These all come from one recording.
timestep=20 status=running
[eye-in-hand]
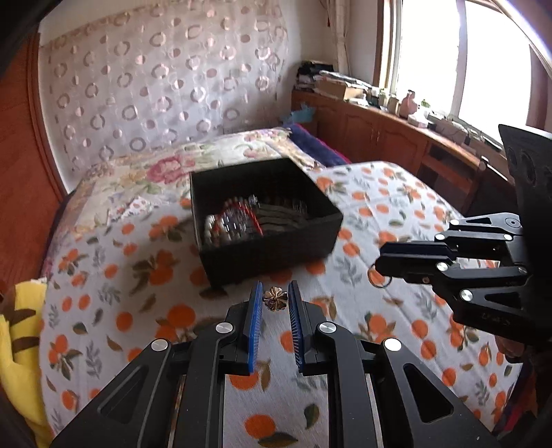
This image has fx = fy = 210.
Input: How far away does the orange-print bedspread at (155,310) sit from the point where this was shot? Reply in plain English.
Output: The orange-print bedspread at (155,310) lies at roughly 16.6 cm from the camera.
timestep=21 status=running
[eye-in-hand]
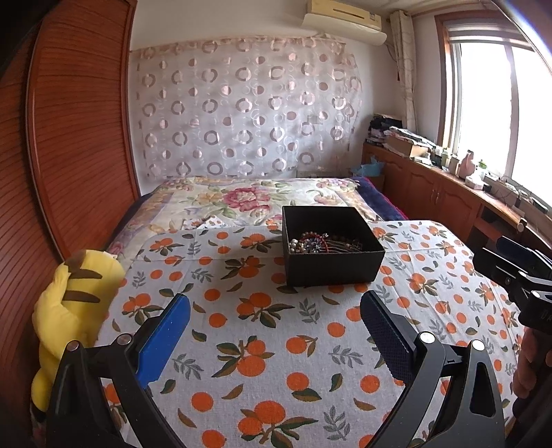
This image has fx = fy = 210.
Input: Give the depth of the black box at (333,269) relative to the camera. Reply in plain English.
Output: Relative to the camera, the black box at (333,269) sits at a depth of 25.7 cm.
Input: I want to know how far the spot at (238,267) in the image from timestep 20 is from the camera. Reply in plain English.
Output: The image puts the spot at (238,267) in the image from timestep 20 at a depth of 17.6 cm.
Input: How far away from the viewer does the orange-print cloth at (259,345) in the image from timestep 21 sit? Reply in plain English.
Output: The orange-print cloth at (259,345) in the image from timestep 21 is at a depth of 20.2 cm.
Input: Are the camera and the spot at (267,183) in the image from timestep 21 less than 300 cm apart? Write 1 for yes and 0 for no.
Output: 1
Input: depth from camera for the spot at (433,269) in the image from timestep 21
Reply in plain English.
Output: Along the camera's viewing axis, the spot at (433,269) in the image from timestep 21 is 29.2 cm out.
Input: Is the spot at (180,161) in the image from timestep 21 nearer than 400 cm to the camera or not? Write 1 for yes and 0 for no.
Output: 1
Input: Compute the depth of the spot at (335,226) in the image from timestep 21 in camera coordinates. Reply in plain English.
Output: The depth at the spot at (335,226) in the image from timestep 21 is 36.0 cm.
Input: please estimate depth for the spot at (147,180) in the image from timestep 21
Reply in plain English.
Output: The spot at (147,180) in the image from timestep 21 has a depth from the camera of 191.8 cm.
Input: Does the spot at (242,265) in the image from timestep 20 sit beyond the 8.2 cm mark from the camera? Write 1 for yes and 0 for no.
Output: 1
